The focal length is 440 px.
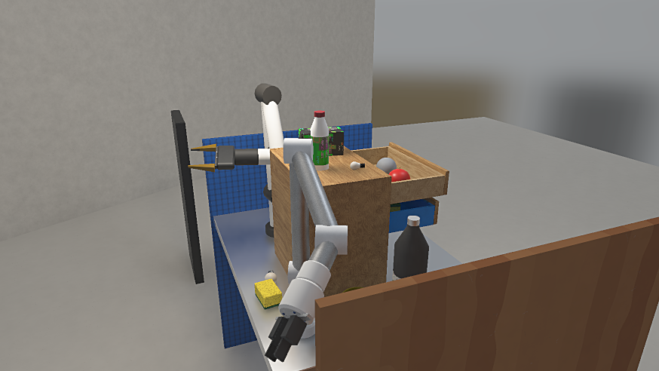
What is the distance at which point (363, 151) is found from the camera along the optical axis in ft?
5.030

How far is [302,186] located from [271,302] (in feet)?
1.564

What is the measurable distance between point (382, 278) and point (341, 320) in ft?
2.333

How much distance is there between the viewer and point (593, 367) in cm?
90.2

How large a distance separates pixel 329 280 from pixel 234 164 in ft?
1.633

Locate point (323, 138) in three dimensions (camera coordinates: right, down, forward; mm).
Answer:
(-16, -129, 1201)

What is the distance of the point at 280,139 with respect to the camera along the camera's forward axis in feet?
4.879

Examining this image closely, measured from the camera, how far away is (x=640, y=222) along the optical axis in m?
0.822

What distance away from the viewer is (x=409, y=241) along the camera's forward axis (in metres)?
1.099

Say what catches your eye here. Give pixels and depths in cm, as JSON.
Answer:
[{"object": "ball", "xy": [386, 164], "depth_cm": 139.7}, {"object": "bottle", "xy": [320, 141], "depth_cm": 120.1}, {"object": "sponge", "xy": [268, 293], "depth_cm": 126.4}]

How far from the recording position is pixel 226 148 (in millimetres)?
1493

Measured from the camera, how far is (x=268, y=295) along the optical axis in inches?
49.51

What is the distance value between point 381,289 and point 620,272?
1.679 feet

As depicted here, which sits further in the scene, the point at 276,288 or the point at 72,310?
the point at 72,310

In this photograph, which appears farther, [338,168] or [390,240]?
[390,240]

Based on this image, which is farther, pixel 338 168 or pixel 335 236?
pixel 338 168

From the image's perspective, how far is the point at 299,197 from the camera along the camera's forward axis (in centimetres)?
102.1

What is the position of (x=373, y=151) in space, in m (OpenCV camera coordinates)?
(0.155, -0.121, 1.548)
